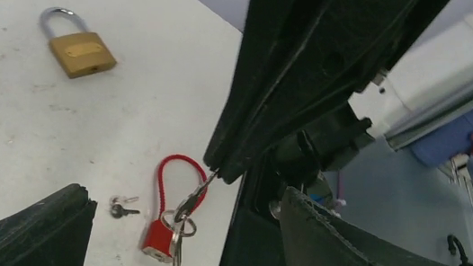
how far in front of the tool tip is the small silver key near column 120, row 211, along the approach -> about 11.9 centimetres
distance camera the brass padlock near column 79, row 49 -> about 45.9 centimetres
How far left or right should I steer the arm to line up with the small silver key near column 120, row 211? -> 7.3 centimetres left
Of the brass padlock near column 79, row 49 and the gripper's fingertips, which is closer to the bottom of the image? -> the gripper's fingertips
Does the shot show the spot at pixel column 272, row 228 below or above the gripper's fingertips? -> below
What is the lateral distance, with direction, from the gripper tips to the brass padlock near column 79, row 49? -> 13.6 centimetres left
